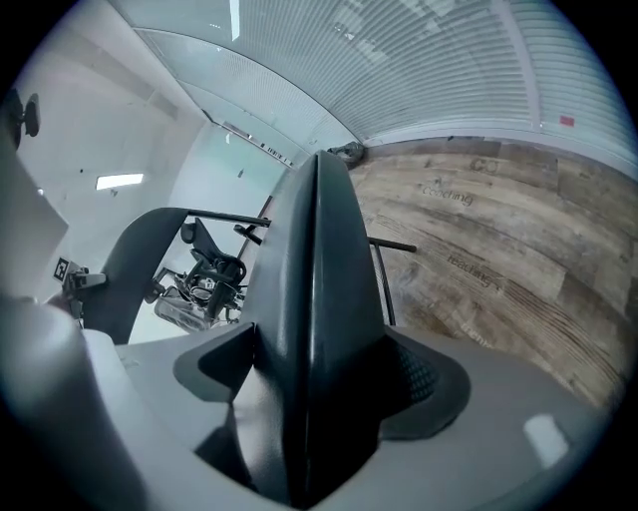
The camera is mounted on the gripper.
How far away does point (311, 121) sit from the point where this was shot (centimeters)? 110 cm.
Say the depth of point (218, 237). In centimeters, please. 369 cm.
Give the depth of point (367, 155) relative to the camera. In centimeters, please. 99 cm.
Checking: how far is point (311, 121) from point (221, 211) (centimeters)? 346 cm.
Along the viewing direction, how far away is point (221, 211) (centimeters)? 353 cm.
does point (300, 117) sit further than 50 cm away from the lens Yes.
